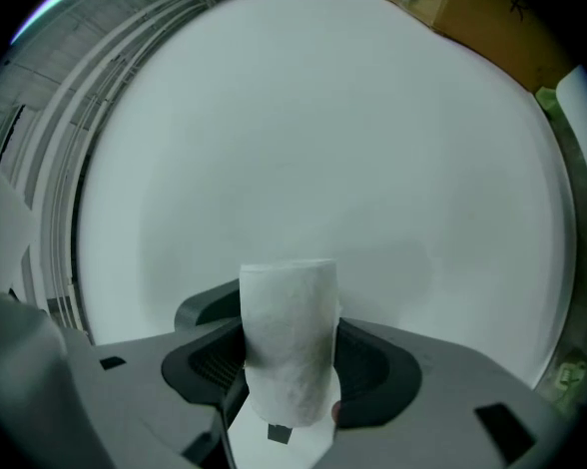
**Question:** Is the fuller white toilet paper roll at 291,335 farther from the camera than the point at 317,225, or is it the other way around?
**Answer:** the point at 317,225

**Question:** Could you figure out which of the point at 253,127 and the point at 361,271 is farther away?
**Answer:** the point at 253,127

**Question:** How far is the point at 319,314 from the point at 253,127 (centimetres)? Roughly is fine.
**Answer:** about 23 cm

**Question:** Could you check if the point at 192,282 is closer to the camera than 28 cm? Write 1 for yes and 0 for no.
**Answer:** 1

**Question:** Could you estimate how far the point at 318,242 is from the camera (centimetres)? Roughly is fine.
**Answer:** about 16 cm

